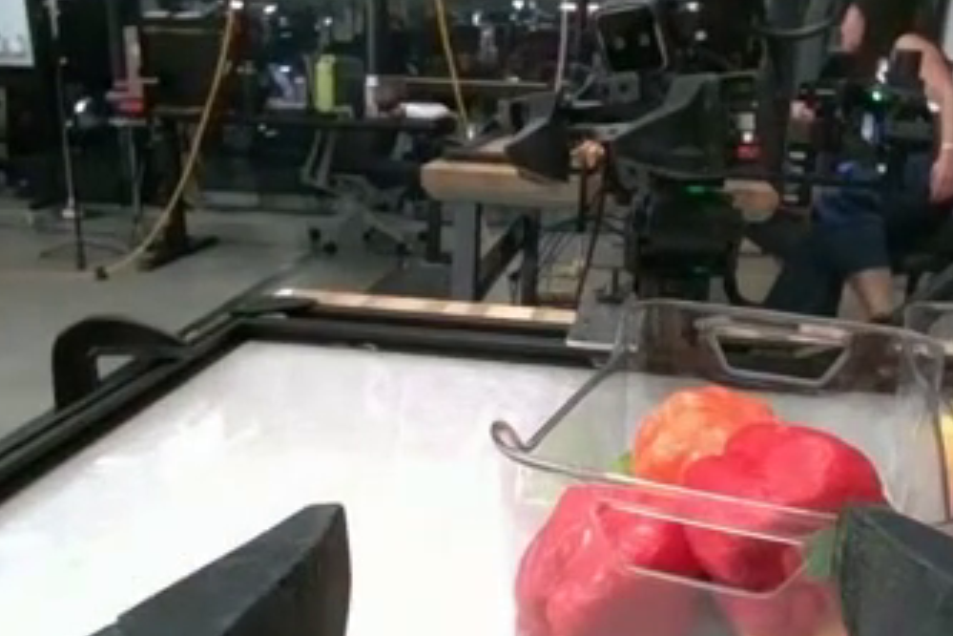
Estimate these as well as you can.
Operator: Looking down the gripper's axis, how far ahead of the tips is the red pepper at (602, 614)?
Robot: Still 7.6 inches.
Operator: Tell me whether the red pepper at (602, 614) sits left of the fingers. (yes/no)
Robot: no
